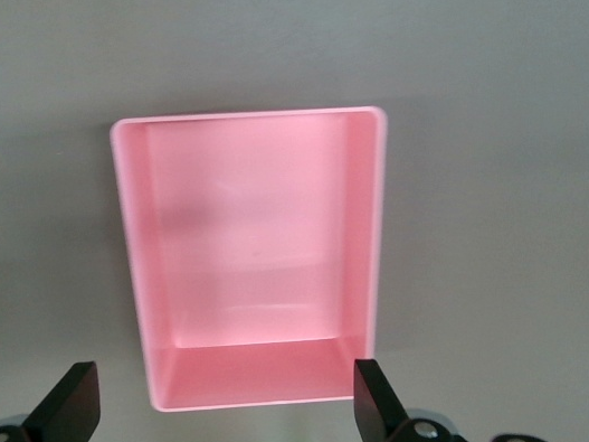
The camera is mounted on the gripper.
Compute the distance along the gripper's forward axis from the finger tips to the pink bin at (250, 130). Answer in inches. around 12.9 in
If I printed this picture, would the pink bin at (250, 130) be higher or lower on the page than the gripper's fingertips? higher
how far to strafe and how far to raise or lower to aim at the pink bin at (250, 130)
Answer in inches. right: 0.4 in and up: 4.3 in
